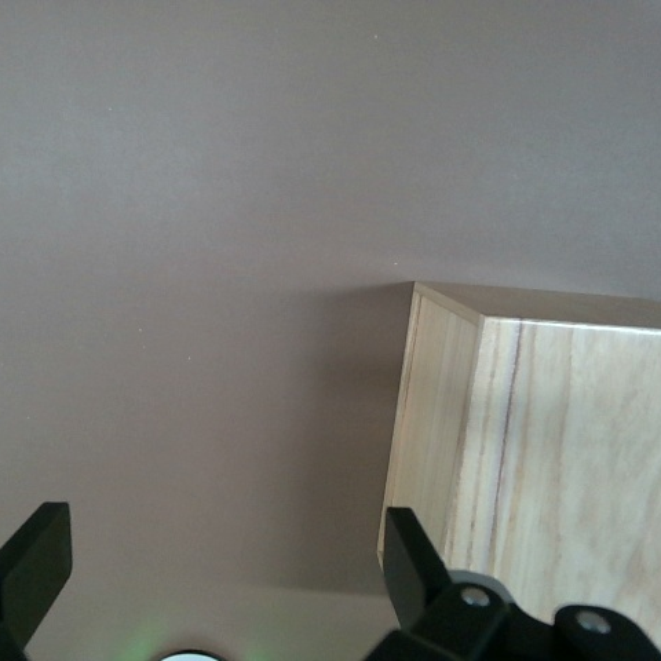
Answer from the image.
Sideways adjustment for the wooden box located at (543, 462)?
right: 23.1 cm
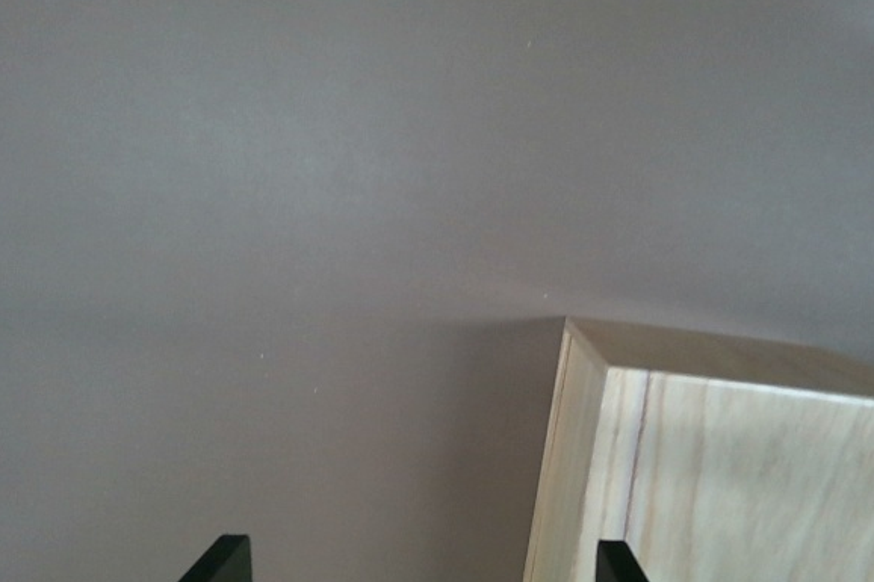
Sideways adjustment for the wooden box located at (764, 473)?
right: 21.7 cm
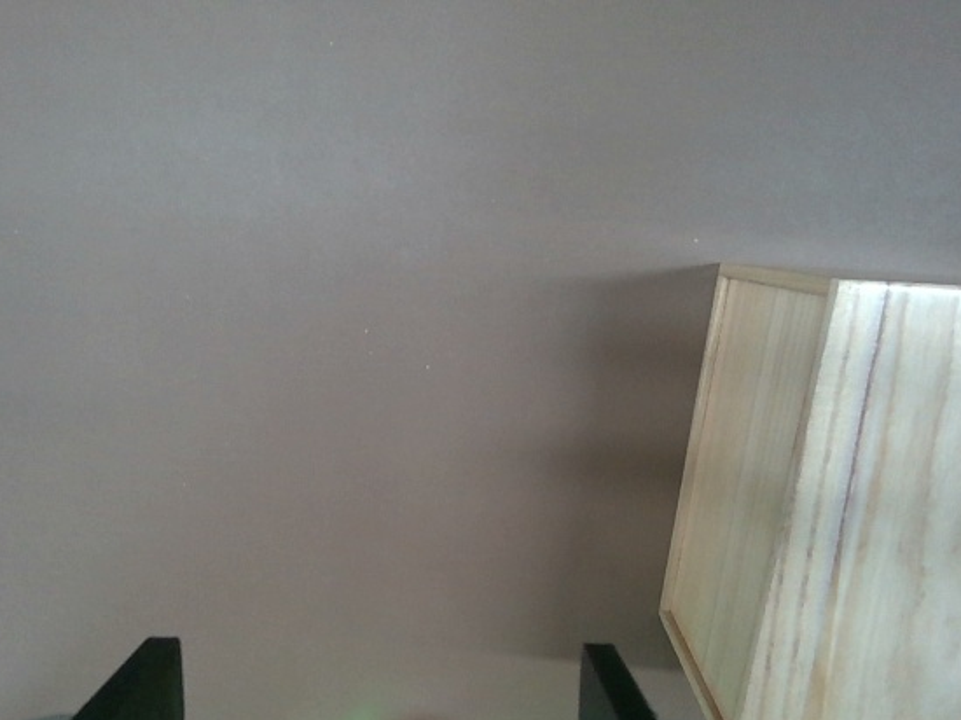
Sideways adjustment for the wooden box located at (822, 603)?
right: 27.0 cm
